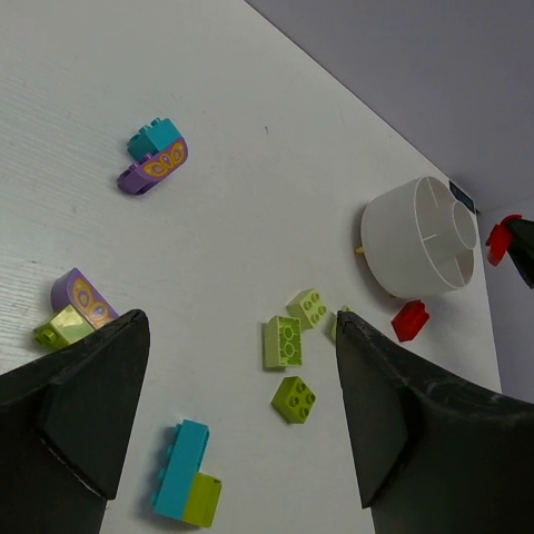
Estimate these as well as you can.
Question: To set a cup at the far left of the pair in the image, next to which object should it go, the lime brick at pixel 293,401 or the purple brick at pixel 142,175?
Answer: The purple brick

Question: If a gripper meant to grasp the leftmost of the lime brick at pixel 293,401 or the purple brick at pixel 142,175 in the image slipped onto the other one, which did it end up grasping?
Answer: The lime brick

